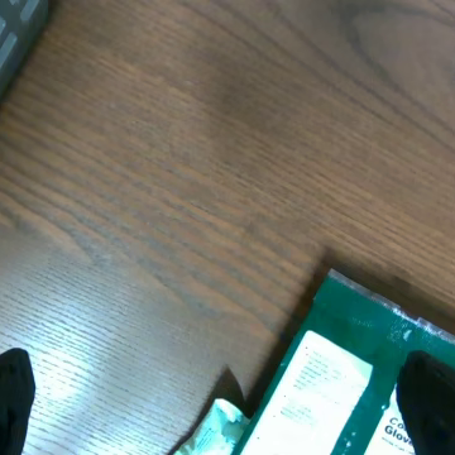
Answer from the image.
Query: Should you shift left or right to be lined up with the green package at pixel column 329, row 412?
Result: It's right for the green package at pixel column 329, row 412.
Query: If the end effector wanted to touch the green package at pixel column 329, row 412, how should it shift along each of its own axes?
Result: Shift 7.9 cm right, 16.2 cm down and 12.3 cm forward.
